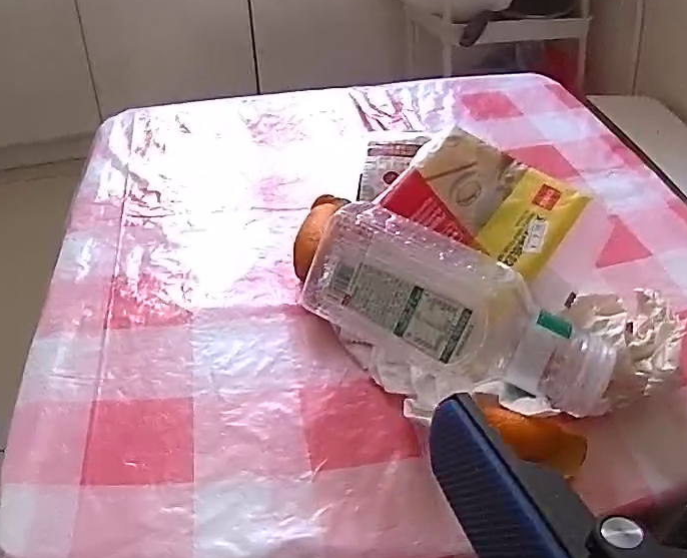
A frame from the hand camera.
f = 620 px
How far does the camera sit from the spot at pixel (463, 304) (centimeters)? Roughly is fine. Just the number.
28

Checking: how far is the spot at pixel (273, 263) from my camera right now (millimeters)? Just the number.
412

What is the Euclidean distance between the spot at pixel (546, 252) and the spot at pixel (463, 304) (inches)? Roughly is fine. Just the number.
3

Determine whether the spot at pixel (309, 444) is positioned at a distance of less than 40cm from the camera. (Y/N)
Y

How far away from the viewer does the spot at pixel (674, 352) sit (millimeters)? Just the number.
279

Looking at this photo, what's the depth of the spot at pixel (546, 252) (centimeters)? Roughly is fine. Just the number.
34

